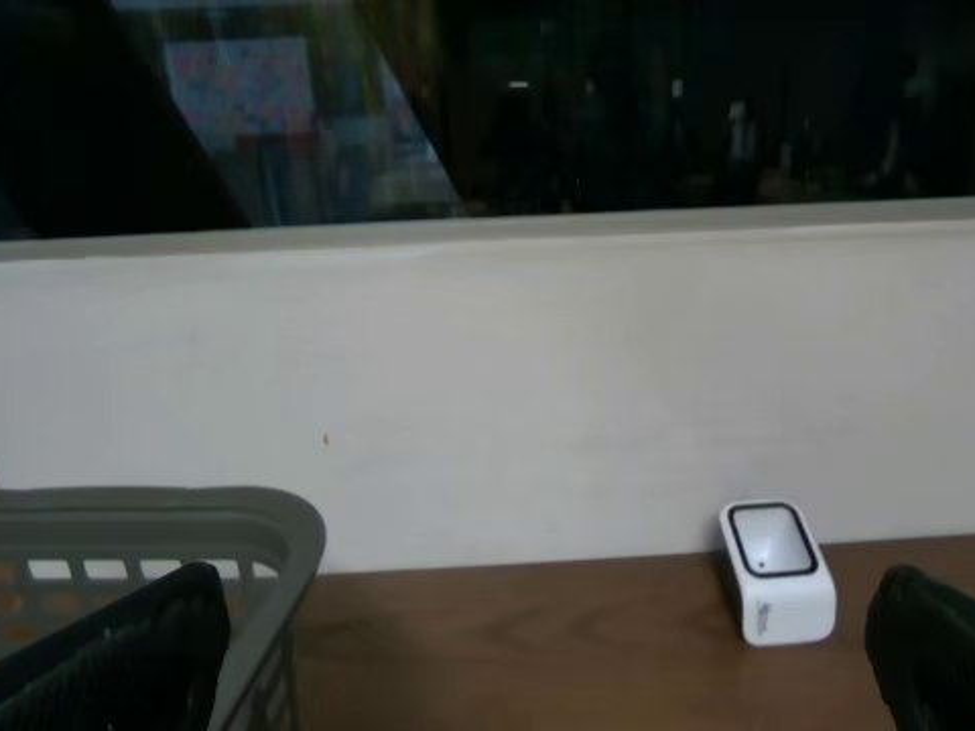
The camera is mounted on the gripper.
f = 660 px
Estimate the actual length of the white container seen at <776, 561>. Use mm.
137 mm
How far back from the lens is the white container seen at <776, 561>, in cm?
63.2 cm
